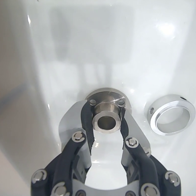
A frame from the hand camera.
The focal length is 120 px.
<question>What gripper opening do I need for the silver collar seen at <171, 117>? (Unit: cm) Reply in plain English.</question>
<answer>About 4.8 centimeters.</answer>
